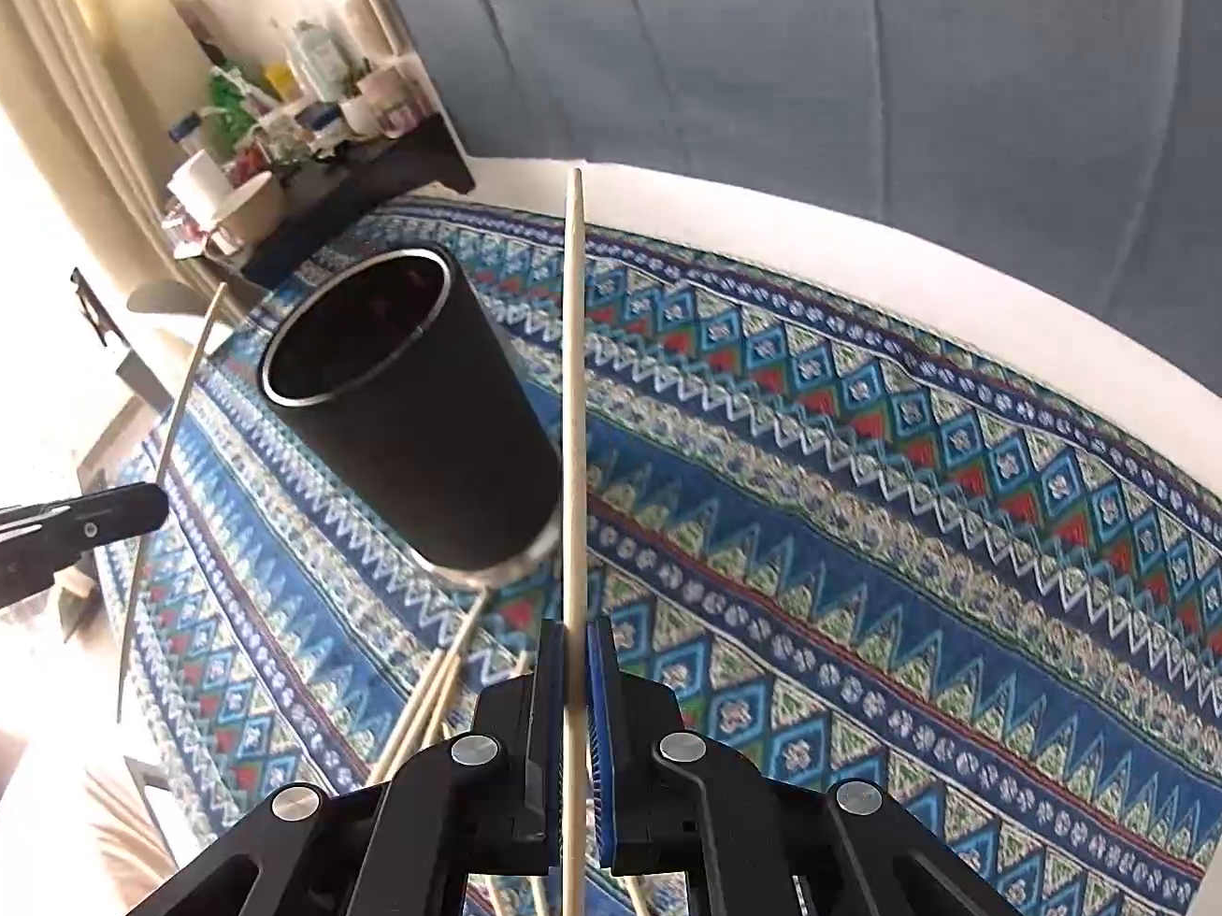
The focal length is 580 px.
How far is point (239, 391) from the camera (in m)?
0.551
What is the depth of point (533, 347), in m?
0.434
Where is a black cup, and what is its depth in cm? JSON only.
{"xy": [389, 372], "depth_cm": 21.0}
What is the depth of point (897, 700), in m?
0.232
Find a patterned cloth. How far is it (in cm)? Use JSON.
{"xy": [888, 563], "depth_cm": 26.9}
